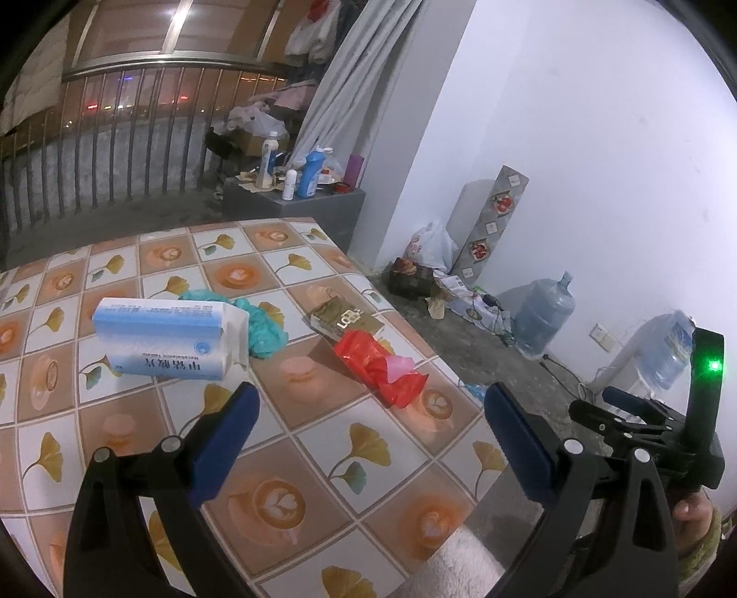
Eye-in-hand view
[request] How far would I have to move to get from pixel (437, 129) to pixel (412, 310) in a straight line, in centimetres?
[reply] 87.7
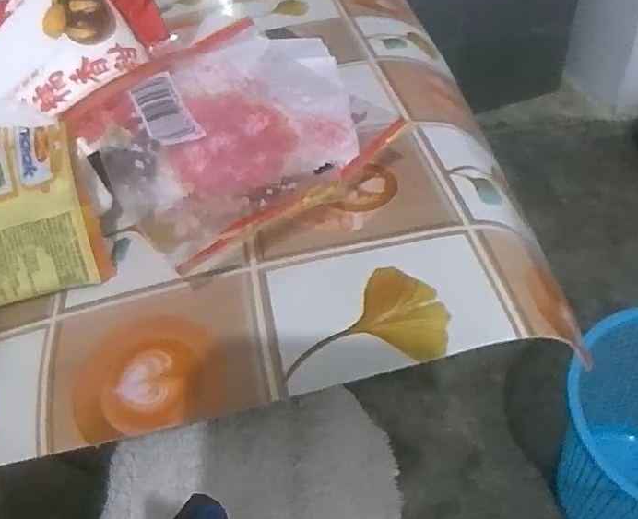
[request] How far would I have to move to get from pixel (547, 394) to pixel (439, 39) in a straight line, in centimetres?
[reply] 71.5
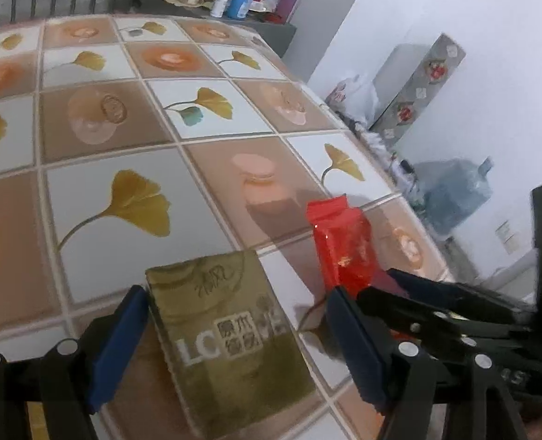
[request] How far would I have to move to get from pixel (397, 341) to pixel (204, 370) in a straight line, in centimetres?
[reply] 7.0
